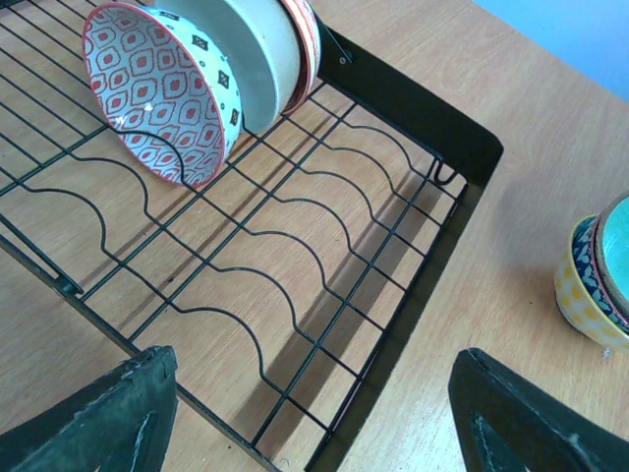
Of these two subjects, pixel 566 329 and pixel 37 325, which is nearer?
pixel 37 325

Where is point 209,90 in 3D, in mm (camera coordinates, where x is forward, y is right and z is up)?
(211, -56, 78)

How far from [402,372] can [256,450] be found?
0.112 metres

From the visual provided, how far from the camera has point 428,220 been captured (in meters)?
0.337

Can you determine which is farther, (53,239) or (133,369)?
(53,239)

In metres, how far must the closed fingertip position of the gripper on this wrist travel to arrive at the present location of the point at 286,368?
0.168

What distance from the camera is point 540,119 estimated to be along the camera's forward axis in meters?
0.453

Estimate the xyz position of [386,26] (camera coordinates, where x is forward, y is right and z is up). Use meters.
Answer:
(0.470, 0.093, 0.255)

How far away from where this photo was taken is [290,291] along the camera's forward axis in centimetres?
27.8

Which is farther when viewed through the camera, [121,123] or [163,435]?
[121,123]

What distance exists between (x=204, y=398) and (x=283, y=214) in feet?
0.470

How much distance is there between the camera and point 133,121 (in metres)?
0.288

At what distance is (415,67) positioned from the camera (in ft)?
1.453

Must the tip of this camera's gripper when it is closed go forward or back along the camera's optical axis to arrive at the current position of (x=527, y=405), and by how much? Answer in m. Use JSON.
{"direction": "back", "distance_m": 0.033}

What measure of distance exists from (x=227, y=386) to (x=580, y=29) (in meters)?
0.638

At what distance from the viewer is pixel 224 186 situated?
306mm

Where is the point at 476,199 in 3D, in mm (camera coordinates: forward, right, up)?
(286, 123, 25)

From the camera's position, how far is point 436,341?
0.287 m

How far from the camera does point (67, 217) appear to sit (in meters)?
0.264

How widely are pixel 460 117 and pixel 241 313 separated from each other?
23.1cm

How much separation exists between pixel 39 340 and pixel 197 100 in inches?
7.46

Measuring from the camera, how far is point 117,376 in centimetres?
7.3

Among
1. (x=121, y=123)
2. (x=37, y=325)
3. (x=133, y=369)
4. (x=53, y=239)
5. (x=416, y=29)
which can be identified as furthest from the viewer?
(x=416, y=29)

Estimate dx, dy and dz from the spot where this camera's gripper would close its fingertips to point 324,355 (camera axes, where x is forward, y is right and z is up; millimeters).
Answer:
(167, 9, -50)

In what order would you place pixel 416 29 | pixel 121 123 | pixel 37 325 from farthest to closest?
pixel 416 29 → pixel 121 123 → pixel 37 325

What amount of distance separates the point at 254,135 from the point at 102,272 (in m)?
0.151

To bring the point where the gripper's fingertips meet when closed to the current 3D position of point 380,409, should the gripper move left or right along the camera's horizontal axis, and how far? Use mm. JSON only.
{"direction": "right", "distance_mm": 46}
